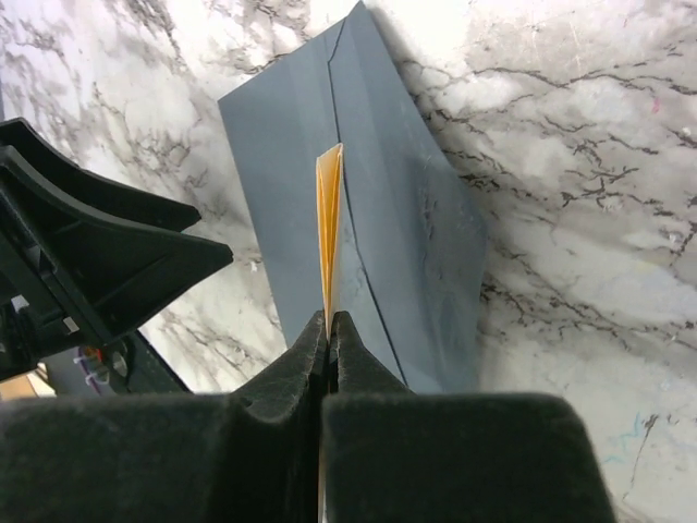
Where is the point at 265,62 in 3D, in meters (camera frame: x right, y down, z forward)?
(-0.050, -0.116, 0.244)

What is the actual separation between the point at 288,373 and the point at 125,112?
35.0 centimetres

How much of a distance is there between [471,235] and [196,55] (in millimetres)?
218

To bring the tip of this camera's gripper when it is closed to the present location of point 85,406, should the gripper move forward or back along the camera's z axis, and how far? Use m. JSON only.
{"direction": "back", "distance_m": 0.116}

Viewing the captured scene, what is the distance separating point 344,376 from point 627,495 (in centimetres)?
16.6

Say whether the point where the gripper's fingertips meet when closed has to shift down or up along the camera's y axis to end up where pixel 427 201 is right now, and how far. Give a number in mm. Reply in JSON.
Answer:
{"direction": "up", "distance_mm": 49}

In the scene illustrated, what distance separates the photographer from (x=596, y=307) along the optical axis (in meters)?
0.17

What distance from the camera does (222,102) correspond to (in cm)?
27.4

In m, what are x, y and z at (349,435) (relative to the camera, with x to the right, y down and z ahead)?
(0.000, 0.013, 0.032)

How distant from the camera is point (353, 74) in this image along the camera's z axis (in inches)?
8.22

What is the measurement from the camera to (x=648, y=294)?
156 mm

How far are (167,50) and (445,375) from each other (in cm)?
28.5

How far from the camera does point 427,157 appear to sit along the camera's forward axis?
19.5 cm

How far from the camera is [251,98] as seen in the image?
0.26 m

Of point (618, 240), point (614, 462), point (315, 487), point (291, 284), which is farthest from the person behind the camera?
point (291, 284)

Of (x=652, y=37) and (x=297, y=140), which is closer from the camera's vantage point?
(x=652, y=37)

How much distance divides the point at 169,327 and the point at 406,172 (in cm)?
29.8

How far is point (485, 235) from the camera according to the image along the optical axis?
0.619 feet

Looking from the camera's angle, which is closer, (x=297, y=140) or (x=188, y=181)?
(x=297, y=140)

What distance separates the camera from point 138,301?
0.23 m

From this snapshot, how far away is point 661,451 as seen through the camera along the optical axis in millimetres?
166

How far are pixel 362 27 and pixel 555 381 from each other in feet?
0.60

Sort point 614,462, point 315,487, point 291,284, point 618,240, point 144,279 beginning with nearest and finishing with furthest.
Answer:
1. point 315,487
2. point 618,240
3. point 614,462
4. point 144,279
5. point 291,284

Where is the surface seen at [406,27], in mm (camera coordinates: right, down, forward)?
(24, -104, 187)

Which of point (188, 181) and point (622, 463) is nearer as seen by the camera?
point (622, 463)

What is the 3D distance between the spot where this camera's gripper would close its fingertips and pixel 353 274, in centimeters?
9.1

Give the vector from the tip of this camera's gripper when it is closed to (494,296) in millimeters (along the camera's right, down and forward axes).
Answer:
(71, -5, 44)
